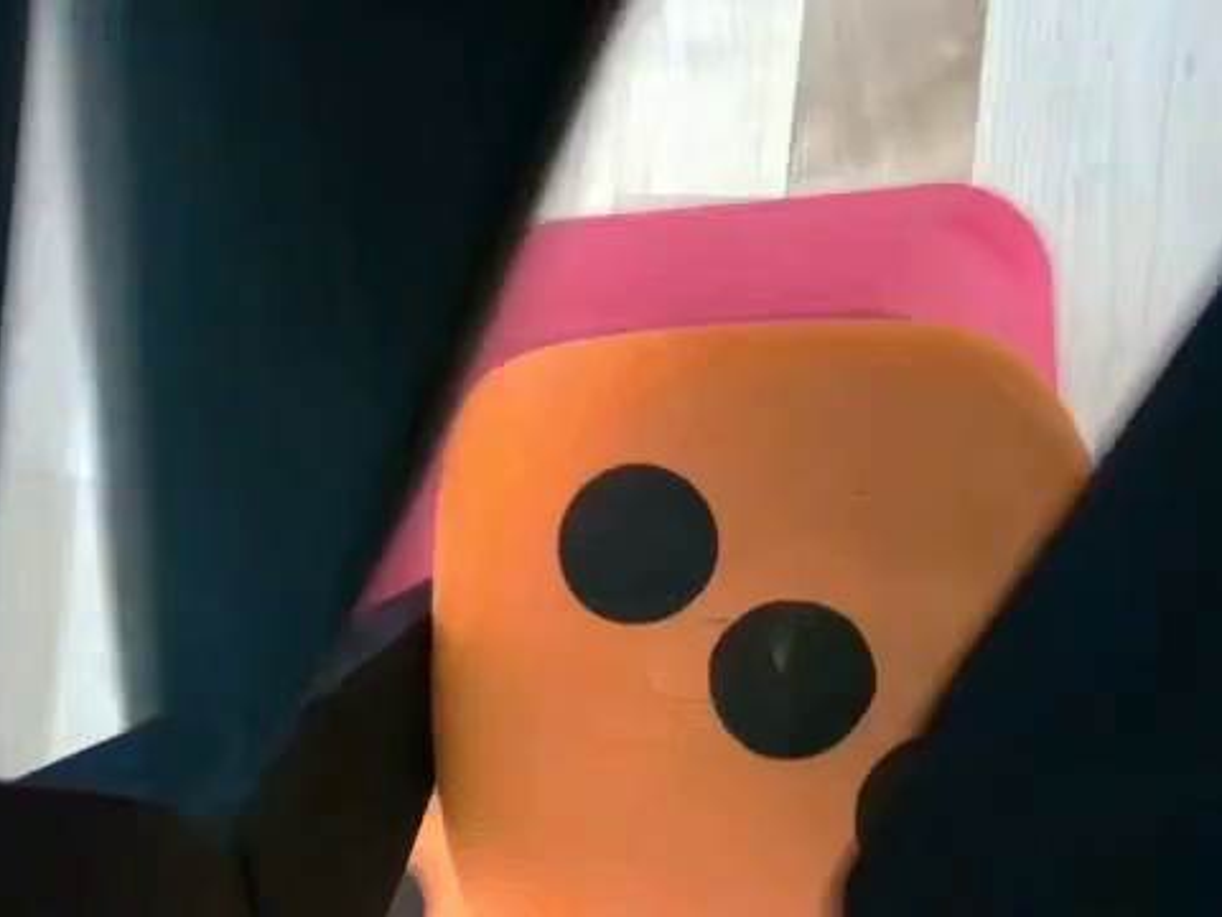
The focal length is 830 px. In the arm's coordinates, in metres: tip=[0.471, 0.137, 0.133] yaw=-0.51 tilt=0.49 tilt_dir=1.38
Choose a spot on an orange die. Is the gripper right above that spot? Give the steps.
Orange die: pixel (754, 500)
Where the gripper would land: (750, 609)
Error right in the picture ≈ 0.002 m
Error up in the picture ≈ 0.013 m
Picture right, in the arm's axes = (cos(yaw), sin(yaw)) = (cos(-0.51), sin(-0.51)) = (0.873, -0.488)
Picture up, in the arm's axes = (-sin(yaw), cos(yaw)) = (0.488, 0.873)
Move = error right × picture right + error up × picture up = 0.002 × (0.873, -0.488) + 0.013 × (0.488, 0.873) = (0.008, 0.010) m
New position = tip + move = (0.471, 0.137) + (0.008, 0.010) = (0.479, 0.147) m
Length of the move = √(0.008² + 0.010²) = 0.013 m
Lined up (within 0.02 m)? 0.013 < 0.02, so yes
